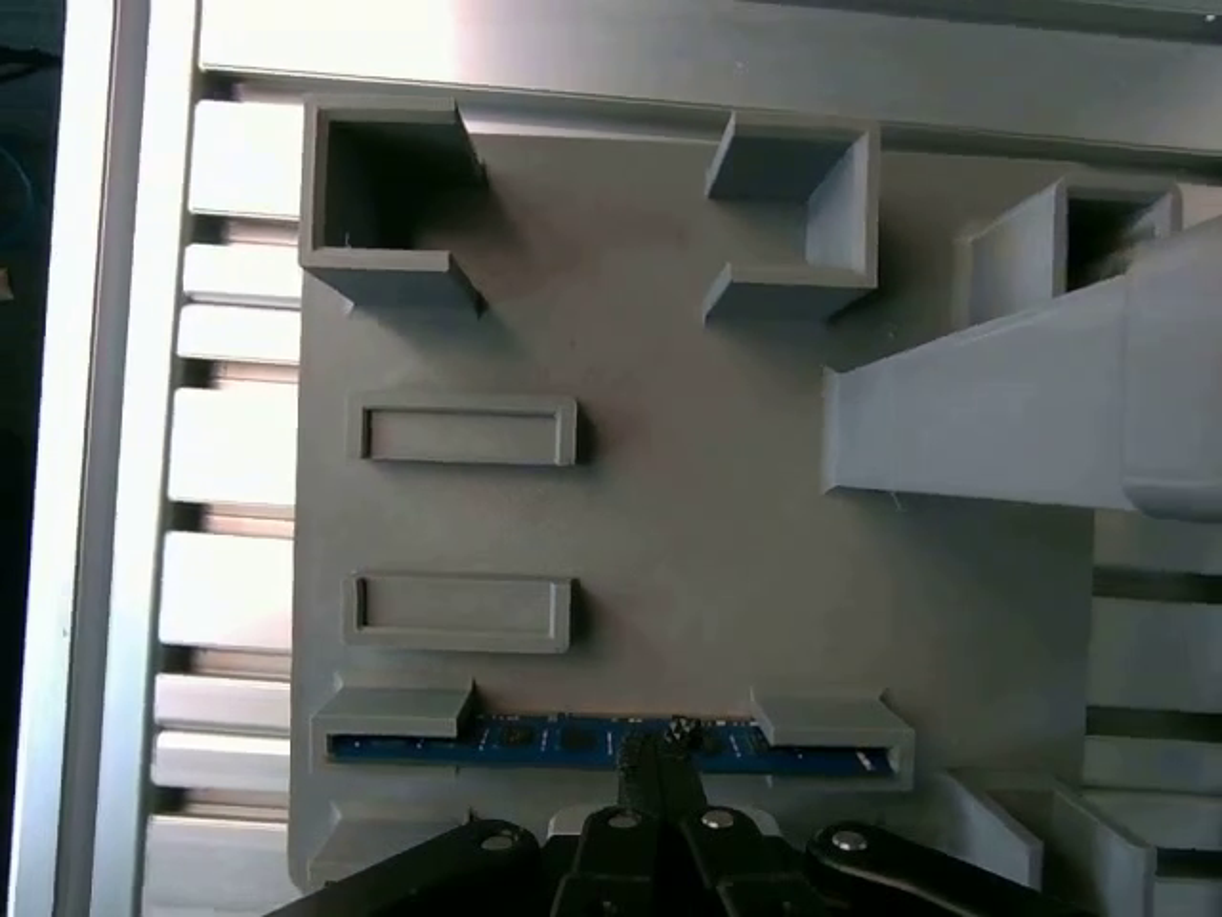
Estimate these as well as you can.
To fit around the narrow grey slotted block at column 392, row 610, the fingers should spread 2 cm.
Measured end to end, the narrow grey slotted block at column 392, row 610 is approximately 6 cm.
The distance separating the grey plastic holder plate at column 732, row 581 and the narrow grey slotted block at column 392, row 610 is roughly 9 cm.
